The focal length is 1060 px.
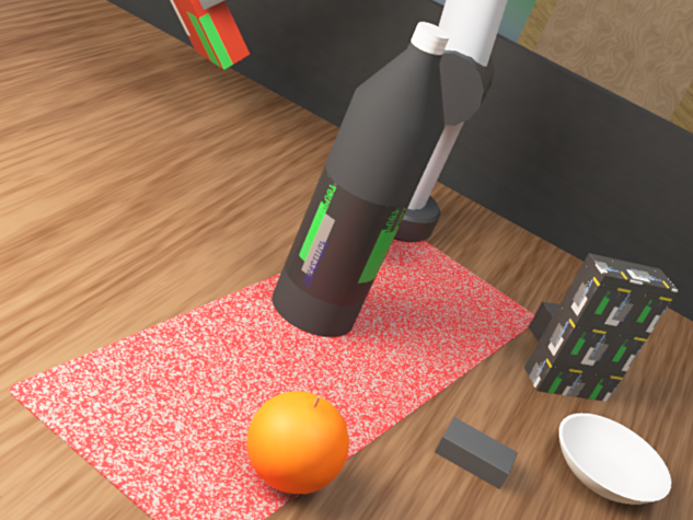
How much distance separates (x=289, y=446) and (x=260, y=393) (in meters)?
0.14

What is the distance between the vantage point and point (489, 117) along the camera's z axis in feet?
4.79

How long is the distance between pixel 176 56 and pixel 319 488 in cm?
85.5

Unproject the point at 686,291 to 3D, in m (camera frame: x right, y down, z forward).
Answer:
(0.463, 0.043, 1.434)

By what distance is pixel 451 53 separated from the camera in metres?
1.17

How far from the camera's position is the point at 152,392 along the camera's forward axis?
0.88 m

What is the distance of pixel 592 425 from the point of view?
1047 mm

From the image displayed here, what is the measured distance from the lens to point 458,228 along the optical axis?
136.9 centimetres

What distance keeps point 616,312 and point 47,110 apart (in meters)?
0.68

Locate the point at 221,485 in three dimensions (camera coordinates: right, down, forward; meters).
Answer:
(-0.096, 0.173, 0.815)

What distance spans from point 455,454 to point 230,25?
0.60 metres

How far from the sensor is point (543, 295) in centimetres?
129.8

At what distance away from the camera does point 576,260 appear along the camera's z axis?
1.42 m

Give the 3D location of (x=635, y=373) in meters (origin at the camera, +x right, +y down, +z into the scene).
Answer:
(0.333, 0.131, 1.216)

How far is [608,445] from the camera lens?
3.435 ft

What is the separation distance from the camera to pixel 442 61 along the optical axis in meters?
1.17

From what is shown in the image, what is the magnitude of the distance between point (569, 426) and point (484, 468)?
0.13 metres

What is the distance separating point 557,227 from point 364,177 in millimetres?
593
